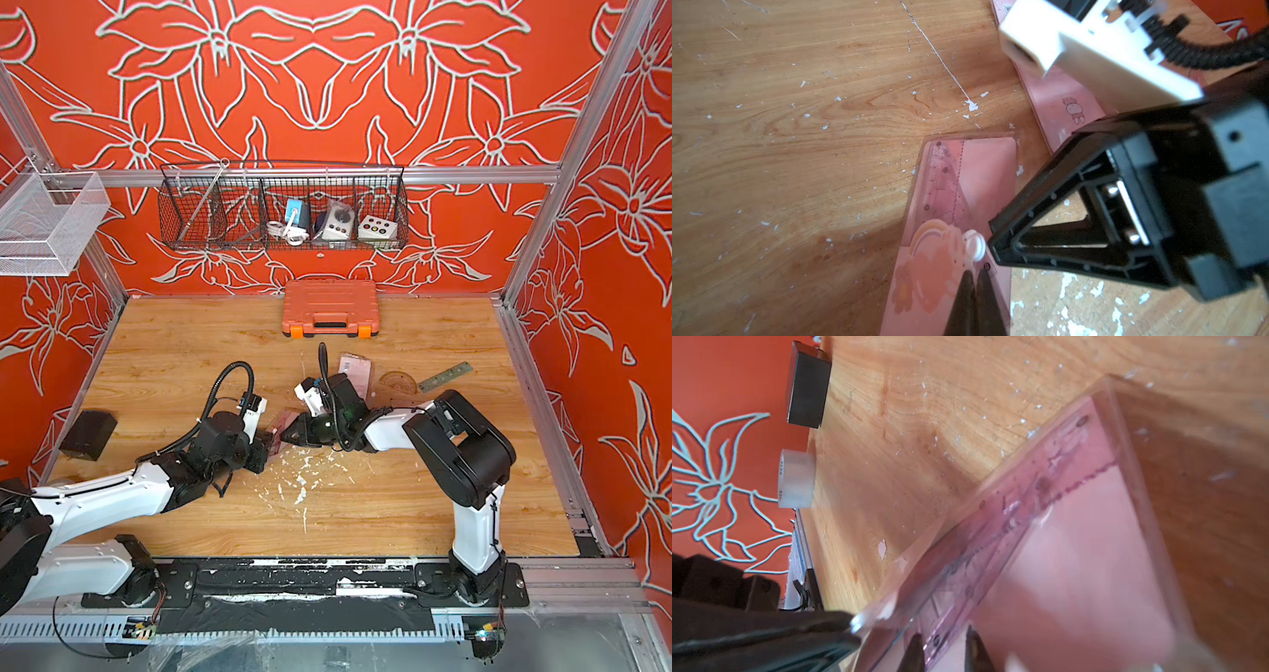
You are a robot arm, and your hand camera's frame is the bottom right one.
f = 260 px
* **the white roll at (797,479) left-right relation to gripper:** left
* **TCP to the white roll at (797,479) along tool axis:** 334 millimetres
